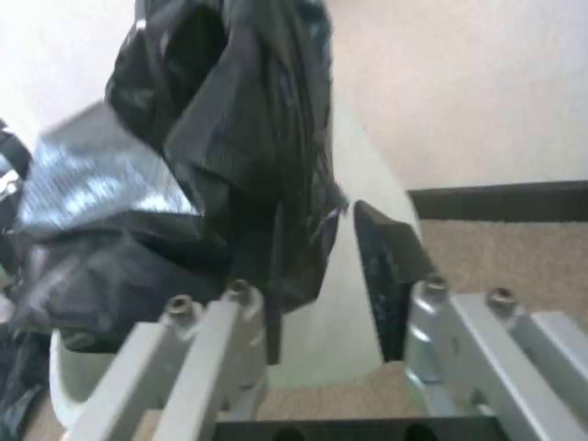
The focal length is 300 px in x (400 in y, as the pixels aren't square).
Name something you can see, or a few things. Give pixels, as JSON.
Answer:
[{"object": "trash bag", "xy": [233, 153]}]

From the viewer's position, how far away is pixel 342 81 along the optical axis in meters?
0.49
